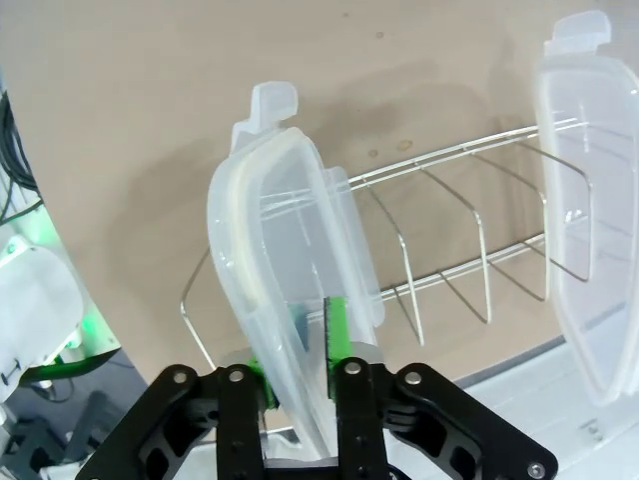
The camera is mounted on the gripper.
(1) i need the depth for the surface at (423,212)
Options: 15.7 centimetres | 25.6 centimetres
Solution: 25.6 centimetres
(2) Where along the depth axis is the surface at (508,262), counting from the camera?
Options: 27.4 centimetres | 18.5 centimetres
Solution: 27.4 centimetres
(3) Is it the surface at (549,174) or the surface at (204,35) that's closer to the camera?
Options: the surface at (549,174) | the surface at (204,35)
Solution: the surface at (204,35)
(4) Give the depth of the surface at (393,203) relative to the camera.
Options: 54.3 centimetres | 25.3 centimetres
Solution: 25.3 centimetres
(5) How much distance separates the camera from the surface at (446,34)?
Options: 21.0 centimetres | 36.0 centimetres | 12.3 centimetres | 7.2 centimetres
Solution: 21.0 centimetres
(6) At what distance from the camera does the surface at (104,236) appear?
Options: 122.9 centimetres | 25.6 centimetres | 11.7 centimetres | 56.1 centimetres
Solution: 25.6 centimetres
